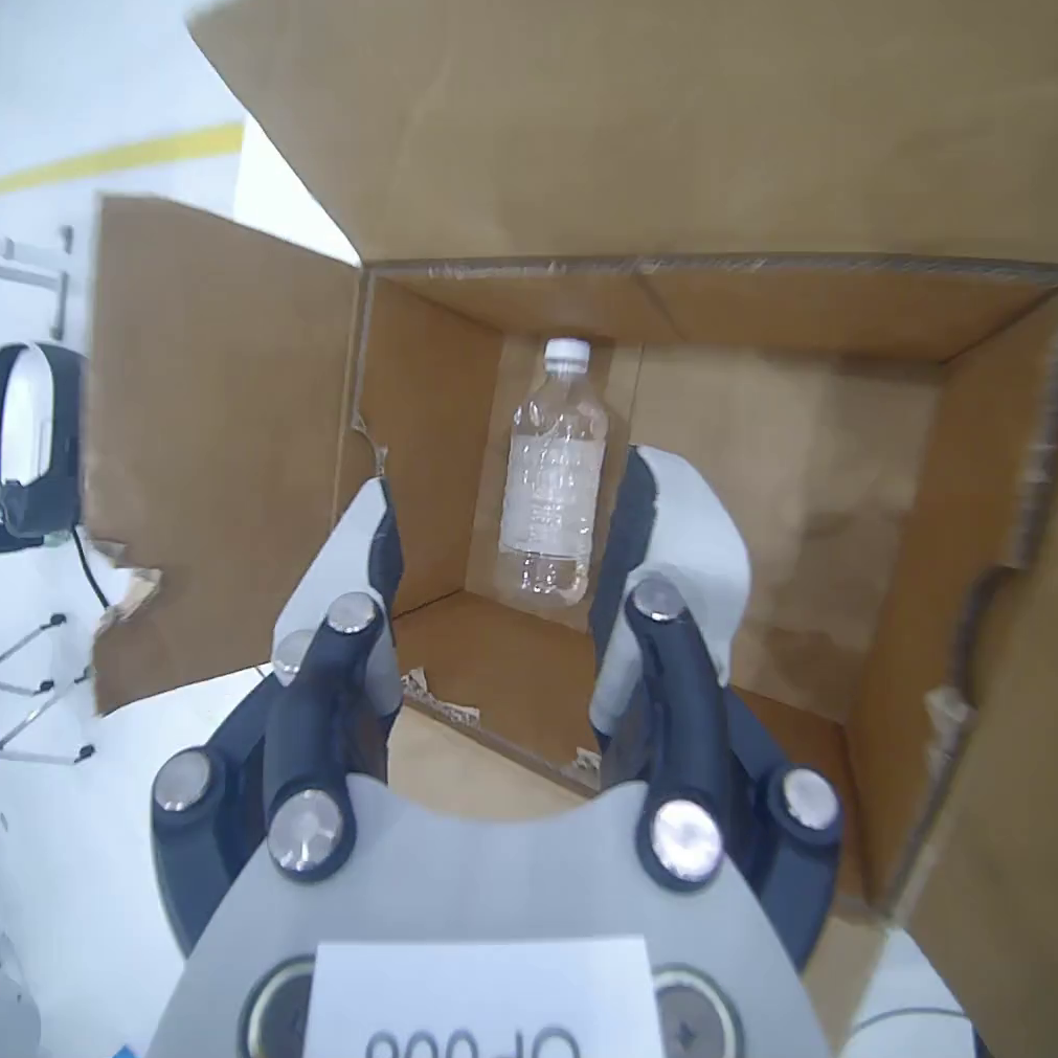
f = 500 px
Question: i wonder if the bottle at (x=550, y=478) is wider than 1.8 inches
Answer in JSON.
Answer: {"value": true}

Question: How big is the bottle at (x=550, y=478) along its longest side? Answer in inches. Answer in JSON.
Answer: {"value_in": 7.0}

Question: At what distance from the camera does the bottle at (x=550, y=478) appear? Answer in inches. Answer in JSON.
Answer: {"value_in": 13.4}

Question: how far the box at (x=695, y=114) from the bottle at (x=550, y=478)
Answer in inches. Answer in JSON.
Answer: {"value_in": 8.9}

